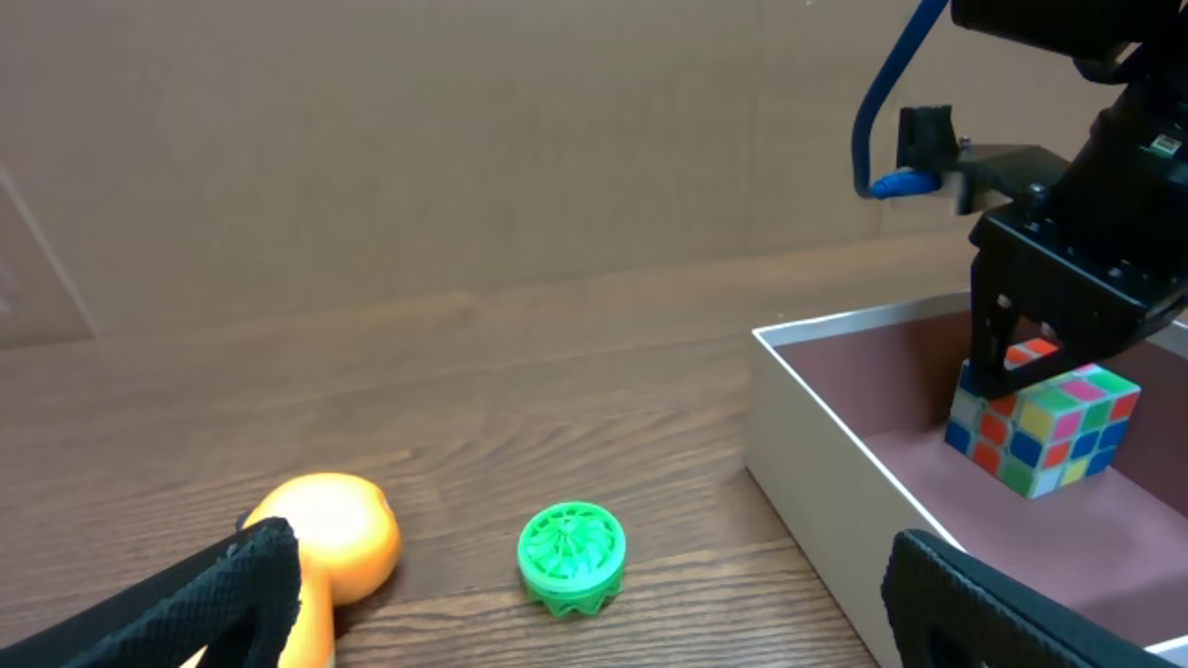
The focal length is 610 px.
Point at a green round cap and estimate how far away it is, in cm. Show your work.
Position in the image: (570, 539)
Opposite edges: (571, 501), (571, 611)
Apparent size = 611 - 501 = 110 px
Real size ~ 5.2 cm
Depth = focal length * real size / apparent size = 610 * 5.2 / 110 = 28.8 cm
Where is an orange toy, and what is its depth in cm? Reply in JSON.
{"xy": [331, 503], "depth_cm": 27.1}
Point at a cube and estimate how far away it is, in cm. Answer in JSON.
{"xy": [1042, 435], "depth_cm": 29.4}
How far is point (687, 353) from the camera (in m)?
0.465
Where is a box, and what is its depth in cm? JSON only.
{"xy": [860, 474], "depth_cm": 23.3}
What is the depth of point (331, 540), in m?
0.262
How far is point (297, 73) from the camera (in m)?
0.483
